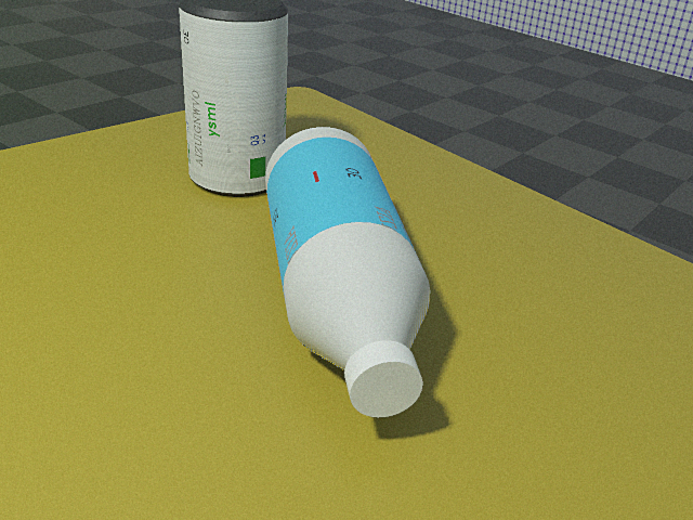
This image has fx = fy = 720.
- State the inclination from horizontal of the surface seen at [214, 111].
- approximately 90°
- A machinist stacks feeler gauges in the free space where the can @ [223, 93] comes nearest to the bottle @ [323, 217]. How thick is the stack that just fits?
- approximately 3.9cm
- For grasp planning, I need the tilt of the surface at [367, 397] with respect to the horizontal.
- approximately 90°
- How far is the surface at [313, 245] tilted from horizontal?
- approximately 39°
